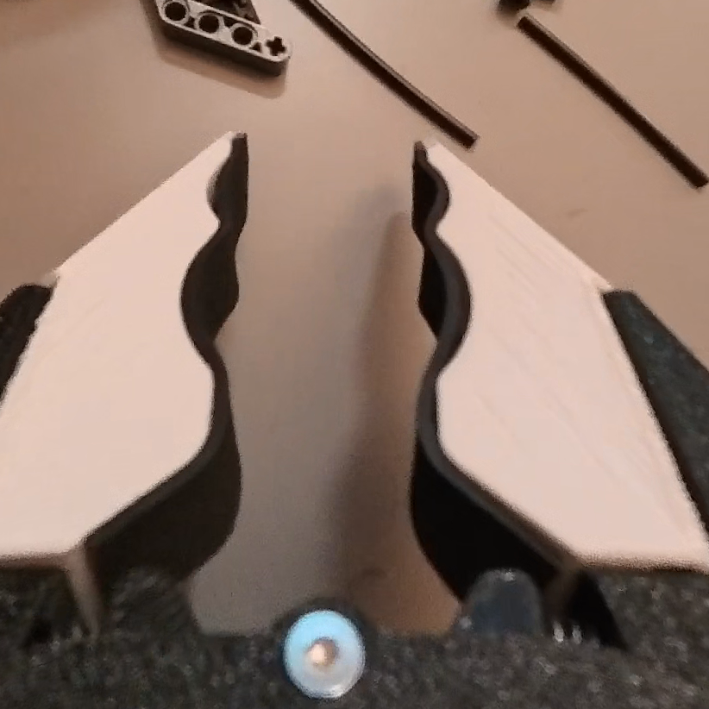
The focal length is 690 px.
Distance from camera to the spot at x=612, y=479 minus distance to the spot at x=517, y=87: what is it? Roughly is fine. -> -10 cm
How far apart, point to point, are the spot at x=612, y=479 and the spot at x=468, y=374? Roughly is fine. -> 2 cm
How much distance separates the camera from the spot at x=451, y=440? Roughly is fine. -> 8 cm
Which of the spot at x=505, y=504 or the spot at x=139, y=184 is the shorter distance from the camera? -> The spot at x=505, y=504
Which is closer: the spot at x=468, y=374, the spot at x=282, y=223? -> The spot at x=468, y=374
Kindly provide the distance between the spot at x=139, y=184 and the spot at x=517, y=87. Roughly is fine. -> 10 cm
